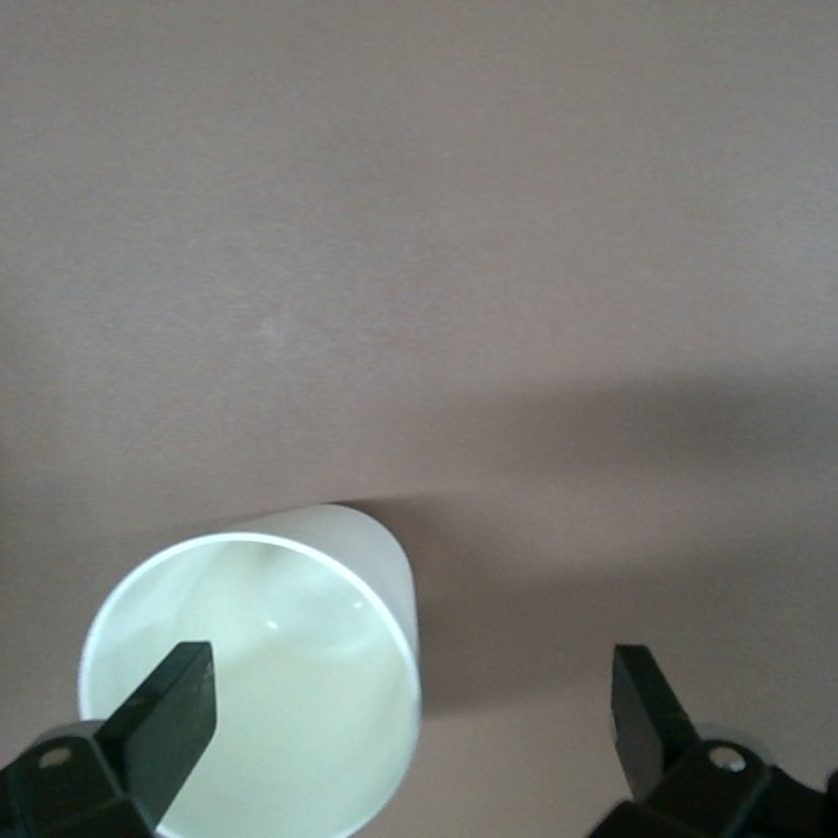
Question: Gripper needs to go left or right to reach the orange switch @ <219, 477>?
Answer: Orange switch not found.

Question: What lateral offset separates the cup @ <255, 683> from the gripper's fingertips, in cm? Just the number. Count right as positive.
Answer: -5.0

